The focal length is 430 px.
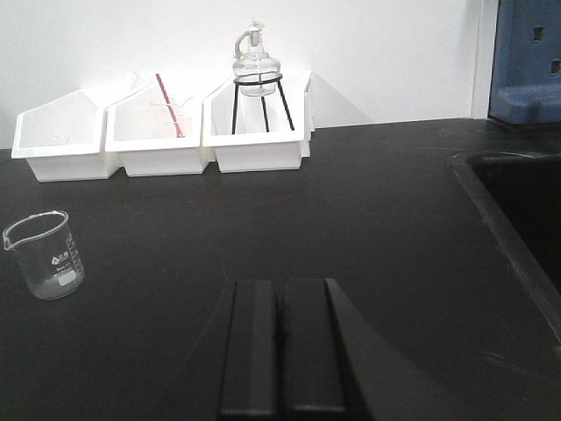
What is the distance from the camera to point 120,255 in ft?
1.614

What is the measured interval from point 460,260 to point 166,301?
0.919 ft

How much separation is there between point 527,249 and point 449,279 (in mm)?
95

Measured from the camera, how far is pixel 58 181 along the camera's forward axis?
2.392ft

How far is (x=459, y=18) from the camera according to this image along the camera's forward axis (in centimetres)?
73.5

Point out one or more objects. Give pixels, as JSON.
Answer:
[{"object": "beaker", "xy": [46, 254]}]

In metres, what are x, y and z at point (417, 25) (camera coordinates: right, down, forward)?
(0.235, -0.292, 0.748)

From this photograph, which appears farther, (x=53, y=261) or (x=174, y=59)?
(x=174, y=59)

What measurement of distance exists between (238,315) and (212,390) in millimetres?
25

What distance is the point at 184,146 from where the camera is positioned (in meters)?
0.651

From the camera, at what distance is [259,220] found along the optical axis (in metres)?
0.531

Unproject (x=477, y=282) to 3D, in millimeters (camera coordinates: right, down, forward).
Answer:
(173, 76, 385)

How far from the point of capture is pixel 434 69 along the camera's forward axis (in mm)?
776

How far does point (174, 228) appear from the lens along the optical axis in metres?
0.536

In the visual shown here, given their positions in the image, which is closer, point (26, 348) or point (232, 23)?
point (26, 348)

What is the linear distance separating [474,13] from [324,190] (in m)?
0.422

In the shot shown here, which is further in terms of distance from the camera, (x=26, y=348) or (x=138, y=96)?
(x=138, y=96)

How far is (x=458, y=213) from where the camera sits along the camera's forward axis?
1.627 ft
